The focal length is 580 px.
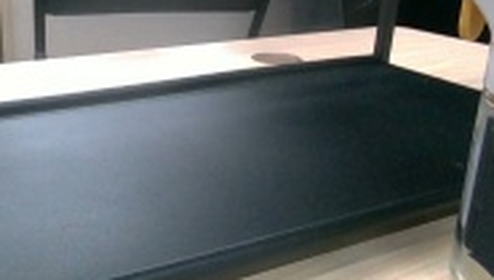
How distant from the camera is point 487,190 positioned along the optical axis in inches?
3.93

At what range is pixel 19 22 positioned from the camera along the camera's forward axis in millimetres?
1512

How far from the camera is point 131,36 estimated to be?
1.74 meters

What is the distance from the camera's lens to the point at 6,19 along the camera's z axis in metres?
1.48

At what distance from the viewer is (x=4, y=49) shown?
1.51 m

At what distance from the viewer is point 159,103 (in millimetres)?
384

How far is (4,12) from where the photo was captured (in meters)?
1.47

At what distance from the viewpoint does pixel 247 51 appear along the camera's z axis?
22.11 inches

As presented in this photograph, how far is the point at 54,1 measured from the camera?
99.4 cm
